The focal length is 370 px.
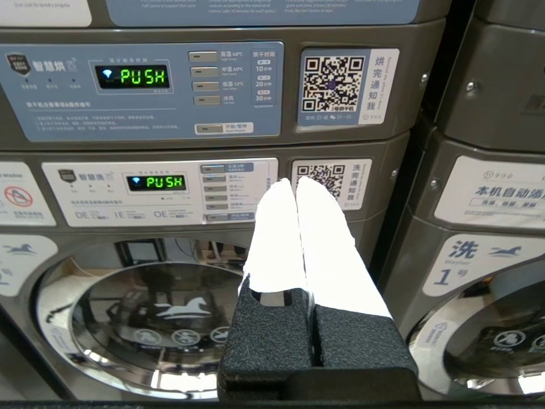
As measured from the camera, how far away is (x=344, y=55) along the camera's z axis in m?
0.37

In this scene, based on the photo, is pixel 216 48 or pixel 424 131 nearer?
pixel 216 48

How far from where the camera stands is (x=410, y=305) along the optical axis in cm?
65.7

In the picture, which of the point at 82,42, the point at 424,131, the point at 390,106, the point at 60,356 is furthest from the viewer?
the point at 60,356

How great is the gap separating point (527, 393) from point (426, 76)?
781 mm

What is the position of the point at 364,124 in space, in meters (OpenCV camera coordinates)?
(0.106, -0.092, 0.429)

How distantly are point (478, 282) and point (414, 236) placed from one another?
0.549ft

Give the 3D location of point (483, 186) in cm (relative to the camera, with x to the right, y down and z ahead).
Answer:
(27.2, -2.3, 47.9)

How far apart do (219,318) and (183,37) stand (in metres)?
0.51

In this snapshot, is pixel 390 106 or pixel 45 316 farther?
pixel 45 316

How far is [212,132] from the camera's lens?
16.12 inches

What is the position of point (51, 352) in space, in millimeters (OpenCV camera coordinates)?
(-447, 300, 732)

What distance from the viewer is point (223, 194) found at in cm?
47.1

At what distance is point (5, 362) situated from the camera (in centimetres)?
79.5

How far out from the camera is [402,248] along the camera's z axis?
58.6 centimetres

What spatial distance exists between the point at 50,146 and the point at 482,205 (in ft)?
1.79

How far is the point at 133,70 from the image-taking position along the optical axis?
0.36 meters

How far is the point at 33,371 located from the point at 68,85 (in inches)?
31.84

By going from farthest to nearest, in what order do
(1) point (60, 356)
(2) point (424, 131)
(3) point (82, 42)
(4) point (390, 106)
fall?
(1) point (60, 356), (2) point (424, 131), (4) point (390, 106), (3) point (82, 42)

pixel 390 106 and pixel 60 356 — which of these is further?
pixel 60 356

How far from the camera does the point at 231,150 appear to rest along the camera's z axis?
429 millimetres

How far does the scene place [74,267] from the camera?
1.843ft

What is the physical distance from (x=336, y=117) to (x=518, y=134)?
21.2cm
